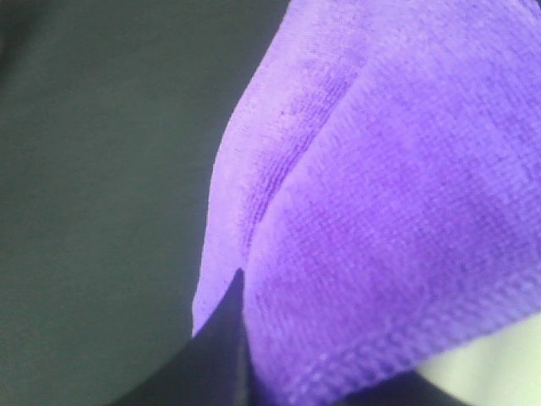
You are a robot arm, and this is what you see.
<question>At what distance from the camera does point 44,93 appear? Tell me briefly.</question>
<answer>About 0.519 m from the camera.</answer>
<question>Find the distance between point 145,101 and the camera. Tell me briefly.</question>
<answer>Maybe 0.506 m.</answer>
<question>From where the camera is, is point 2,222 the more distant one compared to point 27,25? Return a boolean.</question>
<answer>false</answer>
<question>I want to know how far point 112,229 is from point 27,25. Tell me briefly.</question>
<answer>Close to 0.313 m.</answer>
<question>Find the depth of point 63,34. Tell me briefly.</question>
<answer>Around 0.548 m.</answer>
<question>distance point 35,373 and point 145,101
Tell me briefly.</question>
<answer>About 0.306 m, straight-line.</answer>
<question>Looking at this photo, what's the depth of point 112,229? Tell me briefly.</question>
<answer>0.454 m, roughly.</answer>
